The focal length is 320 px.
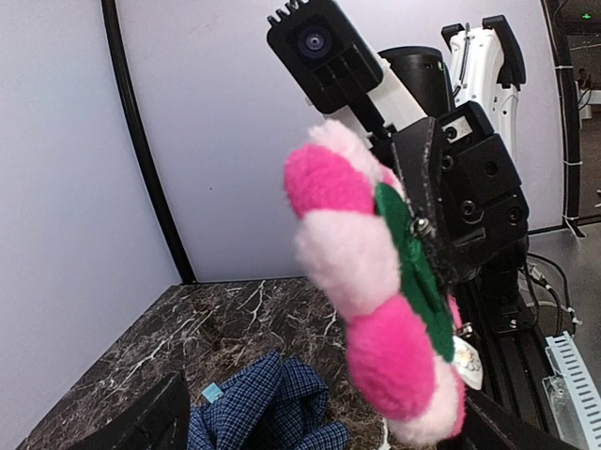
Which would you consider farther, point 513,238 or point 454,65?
point 454,65

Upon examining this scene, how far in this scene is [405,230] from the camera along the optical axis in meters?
0.062

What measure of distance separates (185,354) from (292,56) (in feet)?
1.835

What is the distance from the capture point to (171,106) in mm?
727

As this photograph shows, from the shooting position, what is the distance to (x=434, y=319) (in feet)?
0.190

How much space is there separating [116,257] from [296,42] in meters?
0.725

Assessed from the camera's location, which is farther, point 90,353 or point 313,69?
point 90,353

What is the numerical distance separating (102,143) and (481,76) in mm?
777

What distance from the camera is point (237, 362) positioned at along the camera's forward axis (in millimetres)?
496

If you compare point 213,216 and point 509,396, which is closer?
point 509,396

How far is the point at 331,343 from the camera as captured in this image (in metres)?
0.488

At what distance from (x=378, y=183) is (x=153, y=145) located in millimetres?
849

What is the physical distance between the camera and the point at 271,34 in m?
0.127

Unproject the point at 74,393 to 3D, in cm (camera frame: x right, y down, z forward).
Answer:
(-43.2, 33.2, 46.4)

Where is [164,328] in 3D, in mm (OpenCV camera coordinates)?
(-288, 231, 642)

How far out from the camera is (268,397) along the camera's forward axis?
30.0cm

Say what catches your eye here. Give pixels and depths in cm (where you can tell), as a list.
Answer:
- shirt (272, 408)
- brooch (376, 309): 4.0 cm

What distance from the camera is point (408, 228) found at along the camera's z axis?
64mm
